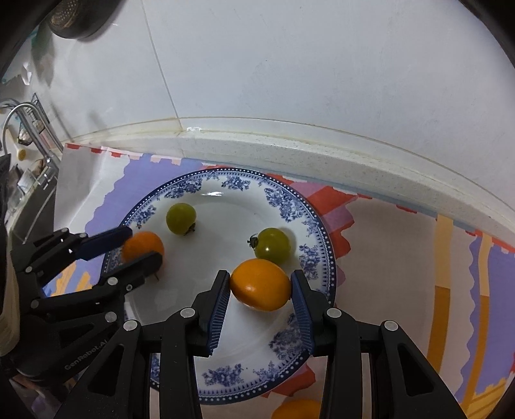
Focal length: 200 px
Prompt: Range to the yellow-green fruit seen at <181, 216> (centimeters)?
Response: 16.3 centimeters.

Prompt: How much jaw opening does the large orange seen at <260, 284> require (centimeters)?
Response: 3.6 centimeters.

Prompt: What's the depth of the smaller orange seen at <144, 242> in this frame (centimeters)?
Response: 13.9 centimeters.

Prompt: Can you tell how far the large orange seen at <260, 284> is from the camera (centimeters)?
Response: 10.5 centimeters.

